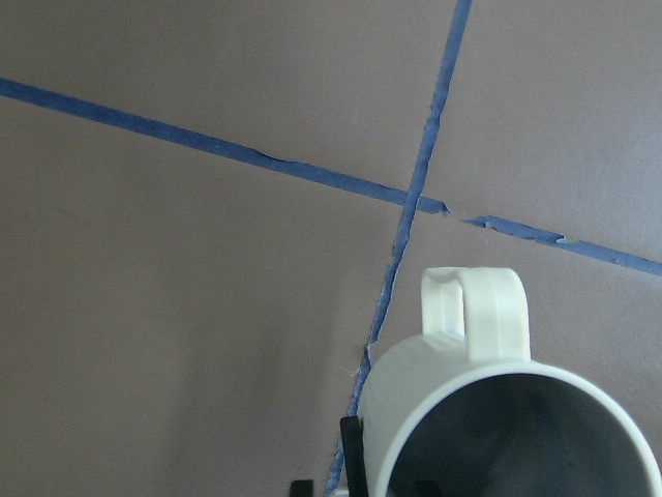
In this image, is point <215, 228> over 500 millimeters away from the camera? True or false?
False.
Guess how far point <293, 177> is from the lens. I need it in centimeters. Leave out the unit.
31.5
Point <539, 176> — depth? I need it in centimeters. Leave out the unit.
34.9
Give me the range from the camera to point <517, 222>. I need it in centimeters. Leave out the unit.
35.1
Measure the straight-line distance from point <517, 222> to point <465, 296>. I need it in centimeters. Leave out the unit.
20.4
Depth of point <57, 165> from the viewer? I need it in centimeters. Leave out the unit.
28.6
